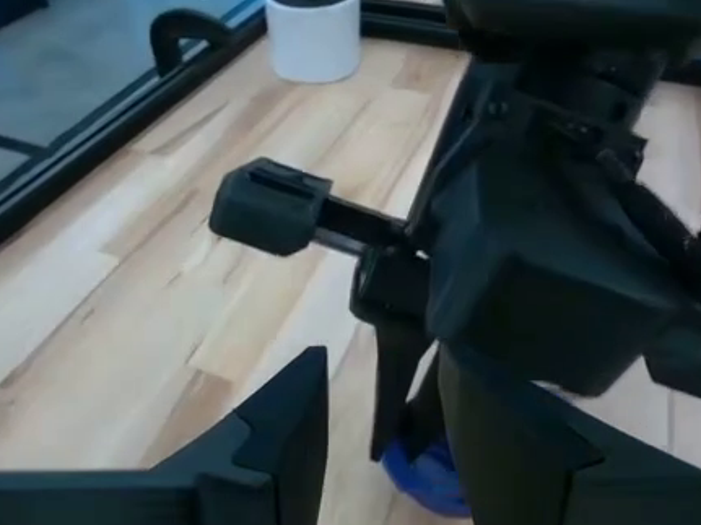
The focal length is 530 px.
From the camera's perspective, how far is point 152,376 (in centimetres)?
30.2

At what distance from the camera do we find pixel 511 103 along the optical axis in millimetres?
150

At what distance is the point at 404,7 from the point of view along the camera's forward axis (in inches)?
25.24

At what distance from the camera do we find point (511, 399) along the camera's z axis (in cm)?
7.8

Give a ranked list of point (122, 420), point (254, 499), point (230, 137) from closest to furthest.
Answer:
point (254, 499)
point (122, 420)
point (230, 137)

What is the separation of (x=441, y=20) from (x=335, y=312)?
0.445 meters

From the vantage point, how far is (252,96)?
0.543m

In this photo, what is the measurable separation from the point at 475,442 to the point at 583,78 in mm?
115

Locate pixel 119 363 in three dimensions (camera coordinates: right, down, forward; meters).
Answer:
(-0.139, 0.060, 0.309)

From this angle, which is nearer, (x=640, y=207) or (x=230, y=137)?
(x=640, y=207)

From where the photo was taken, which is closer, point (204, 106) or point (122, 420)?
point (122, 420)

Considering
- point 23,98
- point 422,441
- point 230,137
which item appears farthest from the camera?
point 23,98

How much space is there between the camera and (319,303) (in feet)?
1.118

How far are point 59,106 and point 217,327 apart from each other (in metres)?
2.435

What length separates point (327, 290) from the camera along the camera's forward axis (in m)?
0.349

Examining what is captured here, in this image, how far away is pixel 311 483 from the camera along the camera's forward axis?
80 mm

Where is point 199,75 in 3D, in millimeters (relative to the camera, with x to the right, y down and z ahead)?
(-162, -200, 561)

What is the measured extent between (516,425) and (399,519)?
0.651 feet

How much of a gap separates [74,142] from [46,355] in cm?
22.1

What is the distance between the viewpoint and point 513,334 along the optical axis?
121mm

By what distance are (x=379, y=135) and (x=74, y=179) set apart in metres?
0.268

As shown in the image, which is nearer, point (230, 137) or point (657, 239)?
point (657, 239)

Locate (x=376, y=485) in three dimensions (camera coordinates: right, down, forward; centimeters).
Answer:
(1.3, 10.9, 25.4)
